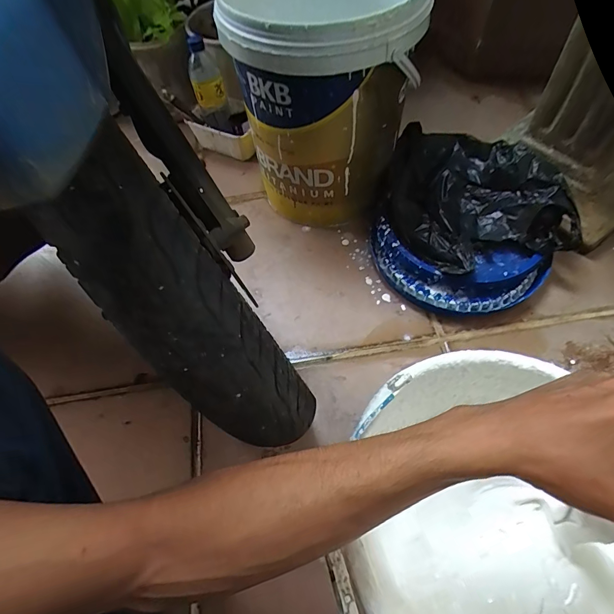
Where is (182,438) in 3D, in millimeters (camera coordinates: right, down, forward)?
(-188, 199, 593)

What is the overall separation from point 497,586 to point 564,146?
69.8cm

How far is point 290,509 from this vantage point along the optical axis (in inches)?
9.63

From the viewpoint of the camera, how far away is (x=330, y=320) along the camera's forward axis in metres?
0.681

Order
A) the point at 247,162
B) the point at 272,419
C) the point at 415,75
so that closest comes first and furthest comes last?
the point at 272,419
the point at 415,75
the point at 247,162

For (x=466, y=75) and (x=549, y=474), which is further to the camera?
(x=466, y=75)

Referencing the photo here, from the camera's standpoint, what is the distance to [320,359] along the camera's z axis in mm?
641

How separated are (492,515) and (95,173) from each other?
0.496 m

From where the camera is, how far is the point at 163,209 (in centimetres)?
25.0

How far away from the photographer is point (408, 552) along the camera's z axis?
1.331 feet

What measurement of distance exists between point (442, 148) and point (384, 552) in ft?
2.238

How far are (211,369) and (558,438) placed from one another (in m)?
0.212

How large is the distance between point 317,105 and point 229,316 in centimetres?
41.8

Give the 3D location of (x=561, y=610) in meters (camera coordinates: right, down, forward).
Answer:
(0.242, 0.287, 0.373)

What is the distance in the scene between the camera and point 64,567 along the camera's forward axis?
21.2 centimetres

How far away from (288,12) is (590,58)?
51.5cm

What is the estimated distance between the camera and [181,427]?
0.599 metres

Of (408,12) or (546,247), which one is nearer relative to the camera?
(408,12)

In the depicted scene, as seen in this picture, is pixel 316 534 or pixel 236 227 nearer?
pixel 316 534

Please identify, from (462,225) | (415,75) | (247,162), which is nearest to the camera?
(415,75)

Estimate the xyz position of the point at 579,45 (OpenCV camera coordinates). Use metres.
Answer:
(0.420, -0.402, 0.606)

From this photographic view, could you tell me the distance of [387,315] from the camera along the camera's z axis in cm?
67.4

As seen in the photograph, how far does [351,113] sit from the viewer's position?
579mm
